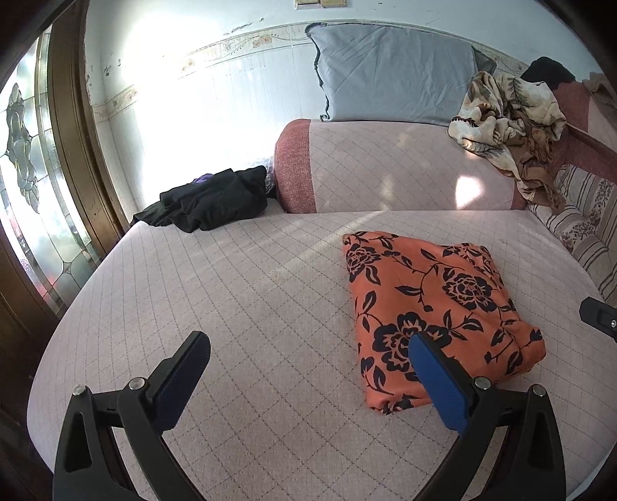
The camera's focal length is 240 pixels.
(1) Looking at this photo, would you say the black garment seen at [208, 200] is nearer to the camera than the pink quilted sofa seat seen at [250, 293]?
A: No
B: Yes
Solution: A: No
(2) Looking at this photo, would you say the spot at [331, 323] is nearer to the camera than the grey pillow seen at [393, 73]?
A: No
B: Yes
Solution: B: Yes
(3) Looking at this photo, would you say the spot at [373, 78] is nearer to the camera than the spot at [261, 83]?
A: Yes
B: No
Solution: A: Yes
